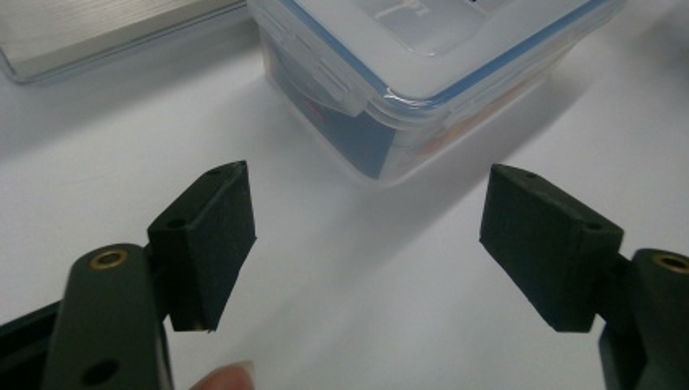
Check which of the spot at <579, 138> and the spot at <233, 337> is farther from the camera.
spot at <579, 138>
